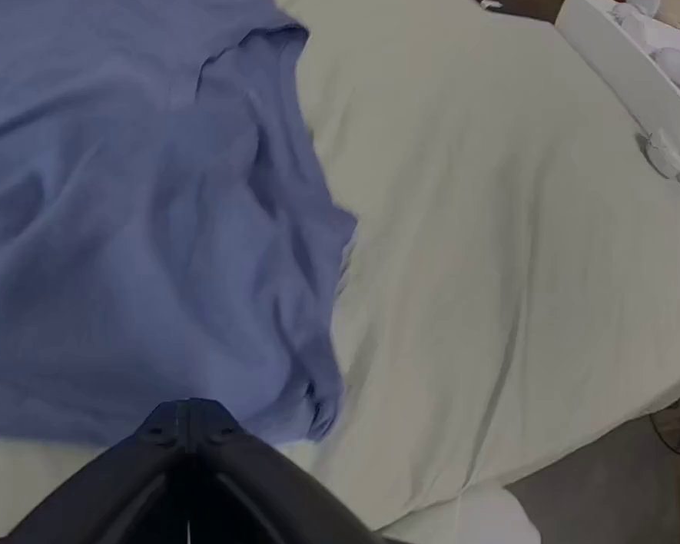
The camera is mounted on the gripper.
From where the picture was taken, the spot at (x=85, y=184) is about 202mm away.
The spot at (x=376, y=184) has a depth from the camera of 265mm.
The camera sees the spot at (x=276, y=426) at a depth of 176mm.
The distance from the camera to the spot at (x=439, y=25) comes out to 402mm.
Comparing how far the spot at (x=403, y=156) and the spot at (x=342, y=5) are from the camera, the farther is the spot at (x=342, y=5).
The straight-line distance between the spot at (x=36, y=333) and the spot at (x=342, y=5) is 389mm.
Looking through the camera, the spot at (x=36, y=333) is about 160mm away.
